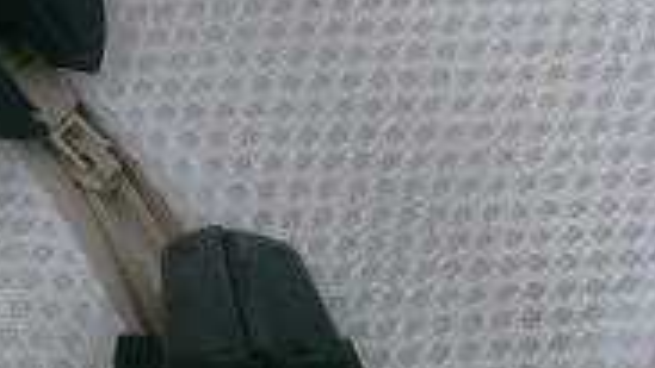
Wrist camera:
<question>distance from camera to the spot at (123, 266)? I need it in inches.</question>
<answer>4.3 inches</answer>
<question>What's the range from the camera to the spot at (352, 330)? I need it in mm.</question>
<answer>116 millimetres</answer>
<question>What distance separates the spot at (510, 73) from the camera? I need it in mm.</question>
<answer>133 millimetres</answer>
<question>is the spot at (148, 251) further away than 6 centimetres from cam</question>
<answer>Yes</answer>
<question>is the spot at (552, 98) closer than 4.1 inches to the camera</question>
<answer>No</answer>
